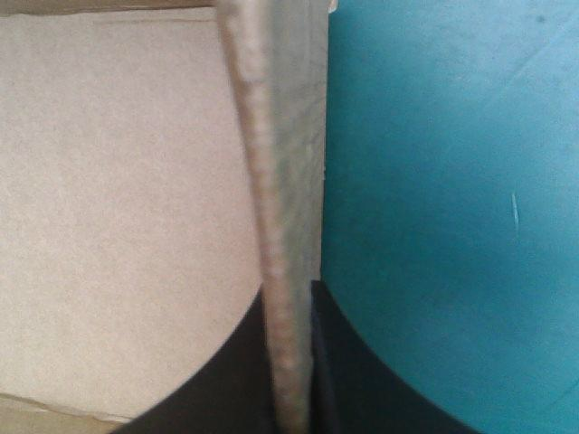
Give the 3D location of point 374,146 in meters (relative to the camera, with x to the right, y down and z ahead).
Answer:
(0.030, -0.017, 0.154)

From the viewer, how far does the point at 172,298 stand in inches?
7.48

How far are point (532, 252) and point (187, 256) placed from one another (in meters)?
0.125

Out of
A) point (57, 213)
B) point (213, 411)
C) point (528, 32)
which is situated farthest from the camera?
point (57, 213)

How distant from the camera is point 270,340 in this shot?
87 mm

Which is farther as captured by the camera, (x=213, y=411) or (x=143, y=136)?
(x=143, y=136)

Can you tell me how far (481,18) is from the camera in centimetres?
13.5

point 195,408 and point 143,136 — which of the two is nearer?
point 195,408

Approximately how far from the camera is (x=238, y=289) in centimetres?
18.0

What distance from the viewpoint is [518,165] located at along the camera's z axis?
0.137 meters

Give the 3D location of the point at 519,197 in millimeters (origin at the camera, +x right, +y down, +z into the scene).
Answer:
(71, 0, 139)

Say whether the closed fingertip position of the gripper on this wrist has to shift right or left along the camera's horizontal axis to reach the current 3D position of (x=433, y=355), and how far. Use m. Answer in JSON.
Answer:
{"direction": "right", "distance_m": 0.050}

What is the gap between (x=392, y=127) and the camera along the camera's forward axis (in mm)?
151

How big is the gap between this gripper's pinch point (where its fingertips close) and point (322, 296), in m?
0.018

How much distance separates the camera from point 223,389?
0.232 ft

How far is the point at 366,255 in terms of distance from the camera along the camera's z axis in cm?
16.2

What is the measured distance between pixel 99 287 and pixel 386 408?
0.166 meters

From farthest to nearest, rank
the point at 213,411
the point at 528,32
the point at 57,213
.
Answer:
the point at 57,213
the point at 528,32
the point at 213,411

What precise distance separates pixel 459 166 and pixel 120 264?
0.141 m

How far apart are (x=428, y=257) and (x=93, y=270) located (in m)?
0.142

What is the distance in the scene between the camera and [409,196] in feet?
0.500

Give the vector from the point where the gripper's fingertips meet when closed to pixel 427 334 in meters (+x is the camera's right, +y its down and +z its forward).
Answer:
(0.047, 0.017, 0.036)

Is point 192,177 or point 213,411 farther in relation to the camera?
point 192,177

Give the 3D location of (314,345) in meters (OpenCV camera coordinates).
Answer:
(0.005, 0.029, 0.088)

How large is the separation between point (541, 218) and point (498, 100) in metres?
0.038

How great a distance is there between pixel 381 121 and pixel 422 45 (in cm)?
2.7

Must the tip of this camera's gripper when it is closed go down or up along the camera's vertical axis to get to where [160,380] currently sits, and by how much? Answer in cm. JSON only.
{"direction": "down", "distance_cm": 5.1}
